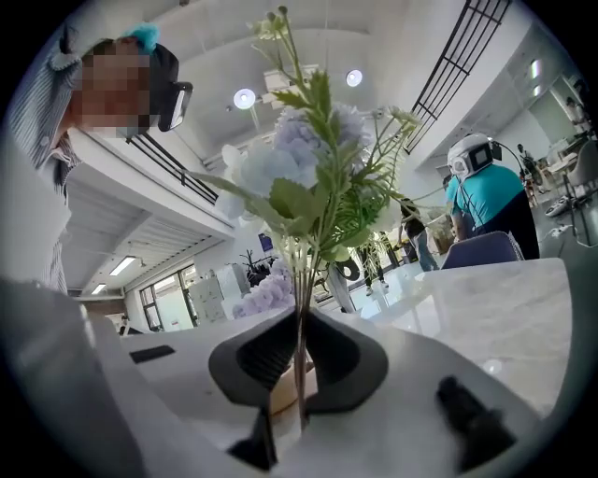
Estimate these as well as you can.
- What's the depth to the spot at pixel <174, 203>? Reply in plain English.
- 159 cm, roughly.
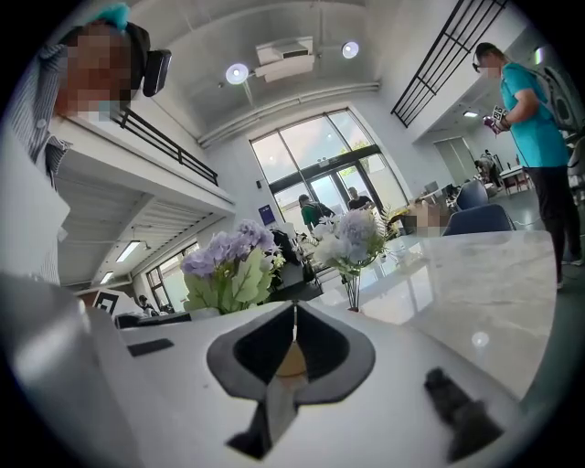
- What's the depth to the spot at pixel <198, 180>? Reply in plain English.
- 207 cm, roughly.
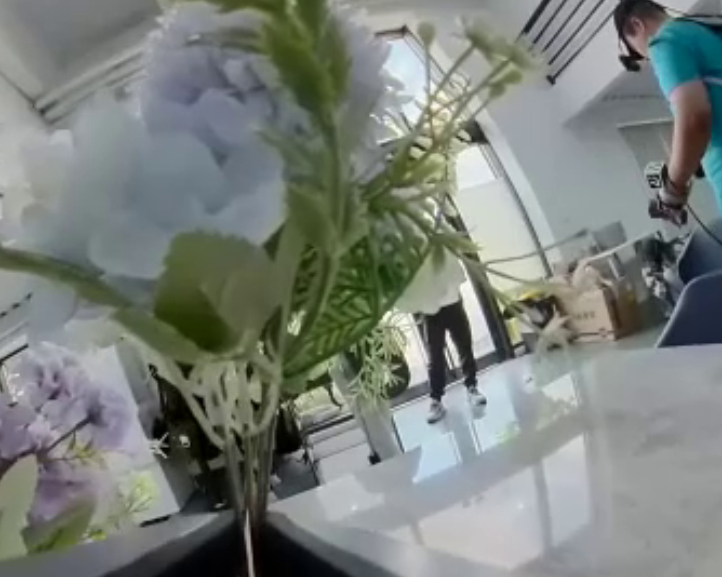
- What's the depth to the spot at pixel <455, 407>? Reply in plain English.
- 279 cm, roughly.
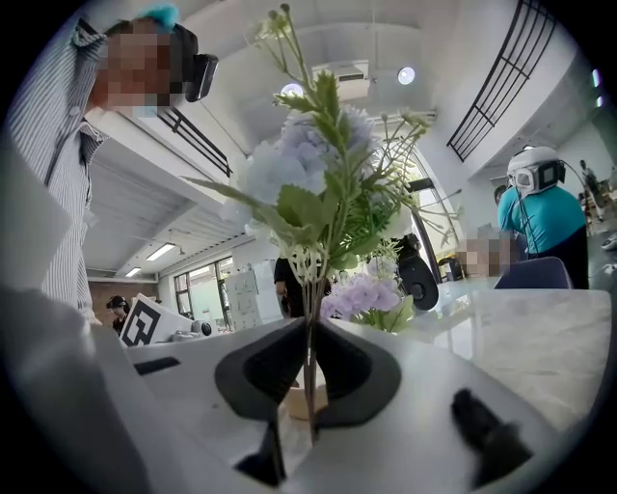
- What's the depth to the spot at pixel <433, 182>? Reply in plain English.
- 314 cm, roughly.
